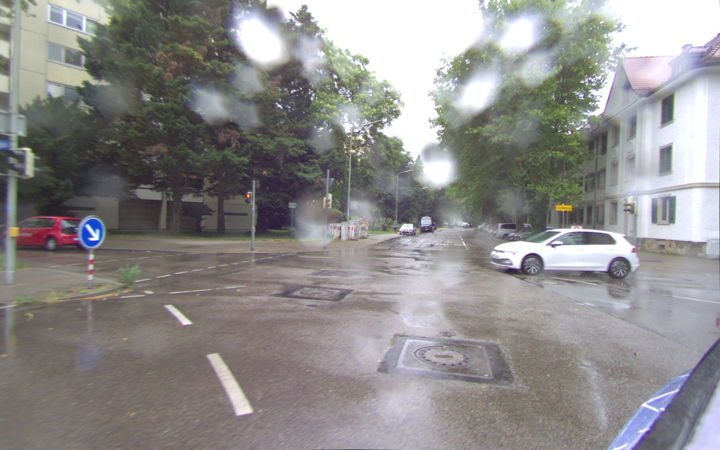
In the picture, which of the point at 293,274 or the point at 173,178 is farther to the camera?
the point at 173,178

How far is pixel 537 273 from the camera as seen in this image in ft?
37.0

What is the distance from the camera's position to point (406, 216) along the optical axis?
71831mm

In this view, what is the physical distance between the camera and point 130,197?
27.9m

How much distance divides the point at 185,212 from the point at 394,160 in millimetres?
19584

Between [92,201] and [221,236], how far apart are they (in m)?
12.0

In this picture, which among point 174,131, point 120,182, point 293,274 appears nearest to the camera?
point 293,274

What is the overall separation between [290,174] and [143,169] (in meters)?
9.20

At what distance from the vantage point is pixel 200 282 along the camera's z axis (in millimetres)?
8913

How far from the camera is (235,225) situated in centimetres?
3873

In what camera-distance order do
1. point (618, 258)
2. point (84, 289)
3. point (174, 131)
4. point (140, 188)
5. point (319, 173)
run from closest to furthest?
1. point (84, 289)
2. point (618, 258)
3. point (174, 131)
4. point (319, 173)
5. point (140, 188)

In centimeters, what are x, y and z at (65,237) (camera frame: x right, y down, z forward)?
(-571, 31, 734)

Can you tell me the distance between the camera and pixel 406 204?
71186 mm

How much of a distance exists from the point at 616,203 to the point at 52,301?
114 feet

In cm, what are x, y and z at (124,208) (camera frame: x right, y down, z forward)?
(-2033, -103, 3285)

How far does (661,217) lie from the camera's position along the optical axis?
76.5 feet

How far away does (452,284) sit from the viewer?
8.96 meters

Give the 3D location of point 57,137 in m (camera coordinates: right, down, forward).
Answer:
(-17.70, -4.79, 22.17)

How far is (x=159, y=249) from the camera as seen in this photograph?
17.7 metres

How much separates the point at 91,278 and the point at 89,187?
18547 mm

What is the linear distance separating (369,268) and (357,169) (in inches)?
774

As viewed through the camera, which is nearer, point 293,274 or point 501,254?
point 293,274

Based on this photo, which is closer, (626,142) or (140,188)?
(626,142)
